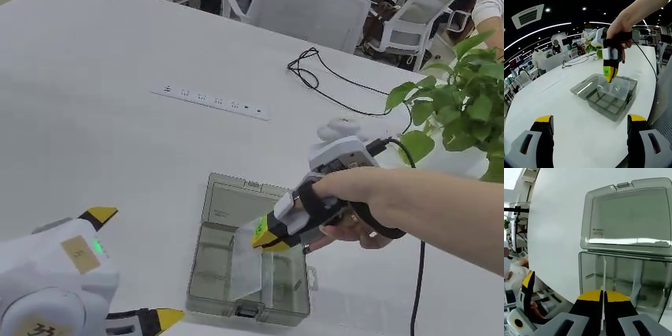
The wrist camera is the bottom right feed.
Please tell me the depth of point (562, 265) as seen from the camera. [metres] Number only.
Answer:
0.313
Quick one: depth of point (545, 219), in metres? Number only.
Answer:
0.382
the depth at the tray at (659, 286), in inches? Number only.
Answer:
5.1
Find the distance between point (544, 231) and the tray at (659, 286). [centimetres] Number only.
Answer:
43.5
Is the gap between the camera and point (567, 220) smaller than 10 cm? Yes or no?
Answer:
No
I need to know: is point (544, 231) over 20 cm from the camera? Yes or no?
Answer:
Yes
